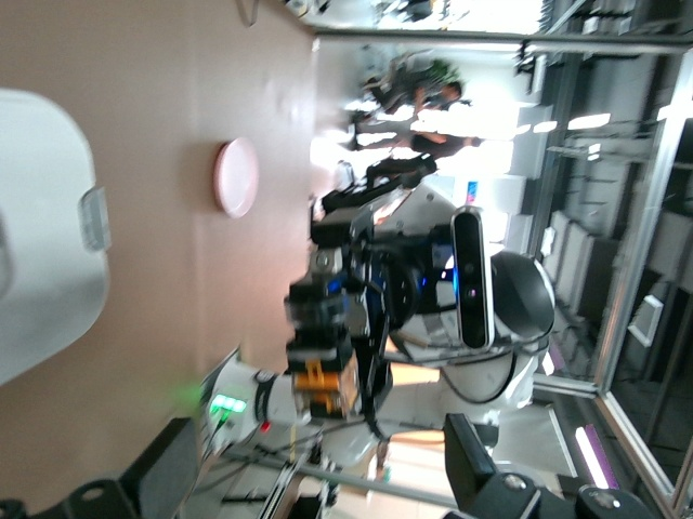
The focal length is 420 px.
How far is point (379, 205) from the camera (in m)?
0.337
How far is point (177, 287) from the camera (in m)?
0.876
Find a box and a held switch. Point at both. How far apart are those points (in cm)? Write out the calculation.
Box: at (43, 271), depth ≈ 39.5 cm
Held switch: at (323, 381), depth ≈ 25.0 cm
Offset in the image plane ≈ 28.2 cm
Depth offset = 39.5 − 25.0 = 14.5 cm
Total distance = √(offset in the image plane² + depth offset²) = √(28.2² + 14.5²) = 31.7 cm
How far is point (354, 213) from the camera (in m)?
0.295
